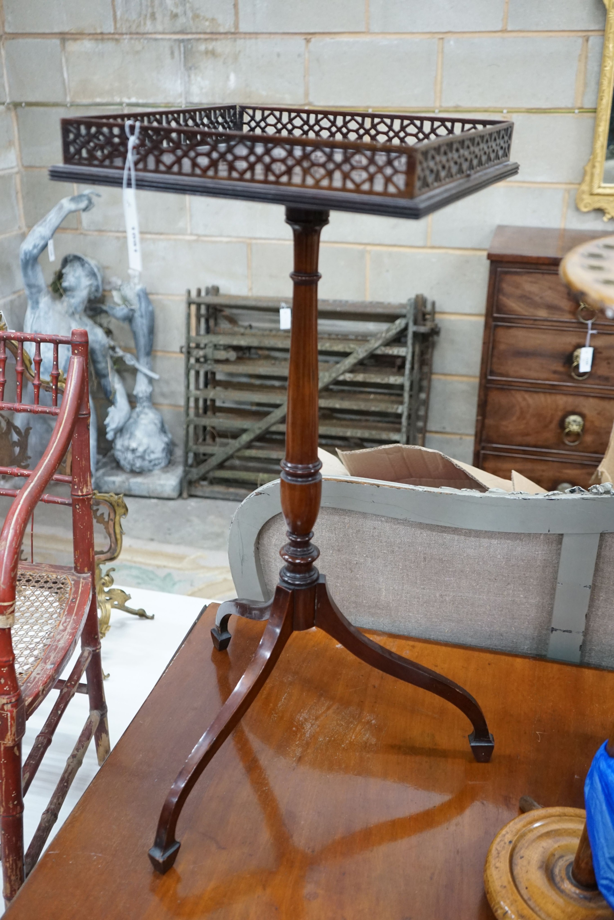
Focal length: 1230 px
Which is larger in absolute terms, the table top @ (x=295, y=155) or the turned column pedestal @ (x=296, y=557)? turned column pedestal
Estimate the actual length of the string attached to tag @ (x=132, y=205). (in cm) 14.3
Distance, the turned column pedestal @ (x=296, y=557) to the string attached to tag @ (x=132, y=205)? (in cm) 37.6
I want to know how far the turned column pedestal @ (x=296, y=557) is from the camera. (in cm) 121.2
